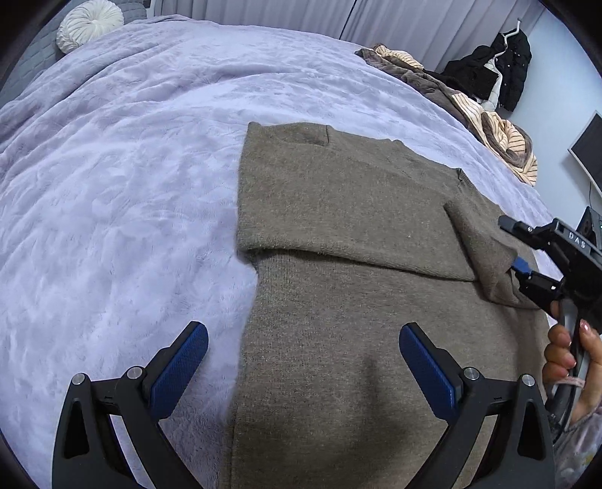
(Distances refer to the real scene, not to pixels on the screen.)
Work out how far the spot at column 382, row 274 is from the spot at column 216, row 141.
20.5 centimeters
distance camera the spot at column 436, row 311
15.8 centimeters
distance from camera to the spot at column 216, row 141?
21.0 centimeters
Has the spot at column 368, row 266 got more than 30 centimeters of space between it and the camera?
No
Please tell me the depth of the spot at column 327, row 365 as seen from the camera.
12.4 centimeters
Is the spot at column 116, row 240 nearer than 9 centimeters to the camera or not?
No
